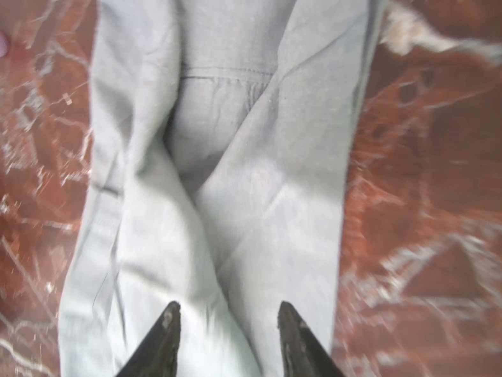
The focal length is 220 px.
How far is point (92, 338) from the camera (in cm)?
21.1
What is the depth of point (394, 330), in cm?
14.9
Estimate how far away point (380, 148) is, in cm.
14.0
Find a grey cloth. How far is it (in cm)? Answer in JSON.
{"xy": [229, 80], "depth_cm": 14.3}
